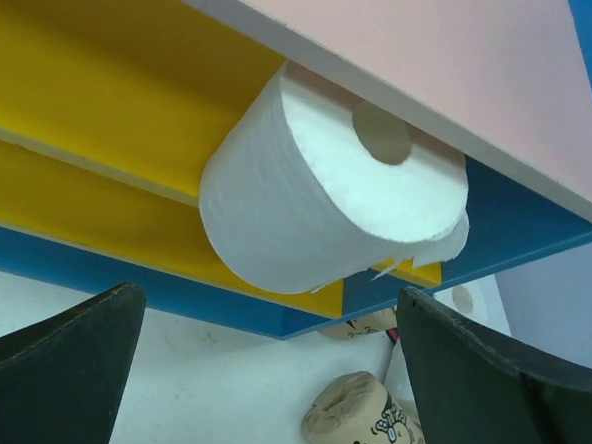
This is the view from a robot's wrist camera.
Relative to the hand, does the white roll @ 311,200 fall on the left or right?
right
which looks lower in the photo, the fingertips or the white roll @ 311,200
the fingertips
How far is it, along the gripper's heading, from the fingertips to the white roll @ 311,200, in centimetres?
about 5 centimetres
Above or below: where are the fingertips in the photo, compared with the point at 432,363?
above
